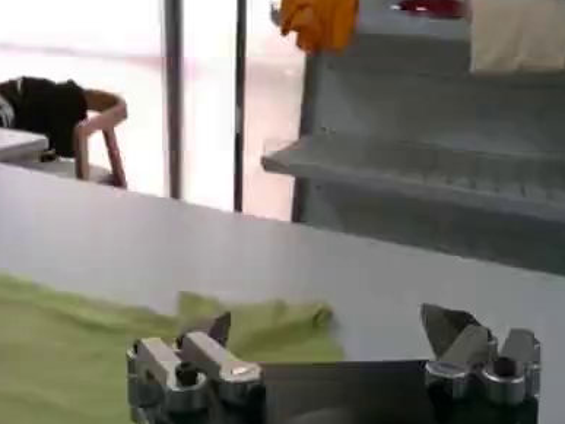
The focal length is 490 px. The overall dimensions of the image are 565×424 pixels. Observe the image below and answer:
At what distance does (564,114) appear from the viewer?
1.279 metres

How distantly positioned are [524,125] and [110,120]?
1.380 metres

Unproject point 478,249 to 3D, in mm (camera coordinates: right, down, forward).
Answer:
(606, 115, 1453)

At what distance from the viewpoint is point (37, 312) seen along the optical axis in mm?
462

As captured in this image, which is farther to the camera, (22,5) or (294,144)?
(22,5)

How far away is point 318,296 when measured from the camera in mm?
505

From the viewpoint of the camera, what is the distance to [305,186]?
1.637m

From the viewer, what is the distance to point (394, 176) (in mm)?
1168

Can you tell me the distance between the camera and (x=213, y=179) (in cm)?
208.9

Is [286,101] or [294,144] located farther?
[286,101]

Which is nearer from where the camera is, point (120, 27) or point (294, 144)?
point (294, 144)

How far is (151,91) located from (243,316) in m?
1.847

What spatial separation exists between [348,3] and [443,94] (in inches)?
18.11

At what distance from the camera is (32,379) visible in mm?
375

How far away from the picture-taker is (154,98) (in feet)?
6.984

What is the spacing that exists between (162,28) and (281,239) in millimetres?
1606

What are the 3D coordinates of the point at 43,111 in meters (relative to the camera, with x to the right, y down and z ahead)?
(-0.931, -0.390, 1.960)
